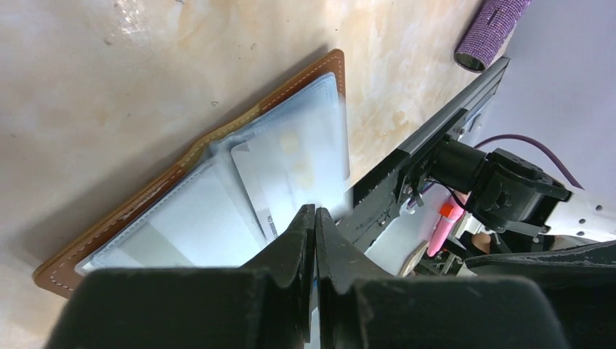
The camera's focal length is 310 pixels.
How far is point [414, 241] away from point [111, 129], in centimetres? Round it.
72 centimetres
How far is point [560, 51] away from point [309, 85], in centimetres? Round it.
60 centimetres
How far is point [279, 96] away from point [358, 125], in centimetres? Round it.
11 centimetres
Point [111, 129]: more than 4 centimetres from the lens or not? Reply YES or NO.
YES
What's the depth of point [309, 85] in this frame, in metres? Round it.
0.16 metres
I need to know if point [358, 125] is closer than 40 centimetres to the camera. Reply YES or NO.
YES
